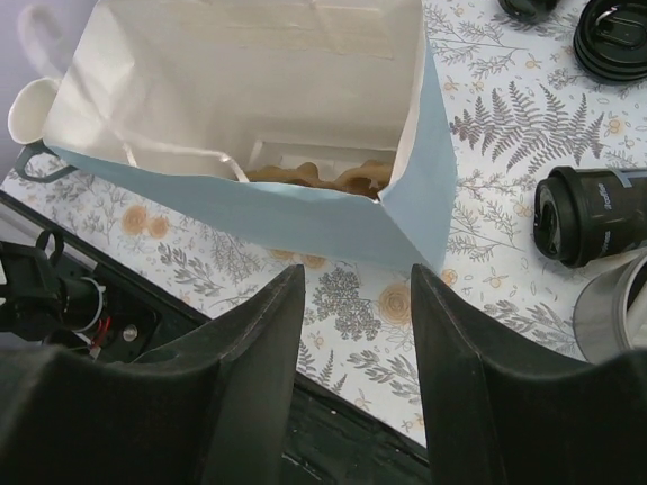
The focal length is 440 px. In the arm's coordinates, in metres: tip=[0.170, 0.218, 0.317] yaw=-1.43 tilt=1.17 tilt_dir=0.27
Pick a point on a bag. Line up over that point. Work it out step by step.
Bag: pixel (248, 91)
Going straight down, the gripper lands at: (450, 321)
Gap right in the picture ≈ -0.152 m
Gap up in the picture ≈ 0.194 m
Picture right, in the arm's axes = (cos(yaw), sin(yaw)) = (cos(-1.43), sin(-1.43)) = (0.140, -0.990)
Picture up, in the arm's axes = (-sin(yaw), cos(yaw)) = (0.990, 0.140)
Move = gap right * picture right + gap up * picture up = -0.152 * (0.140, -0.990) + 0.194 * (0.990, 0.140) = (0.171, 0.178) m
Target = tip + move = (0.170, 0.218) + (0.171, 0.178) = (0.341, 0.396) m
Length of the move = sqrt(0.171^2 + 0.178^2) = 0.247 m
Lined up before moving (within 0.02 m)? 0.247 >= 0.02, so no
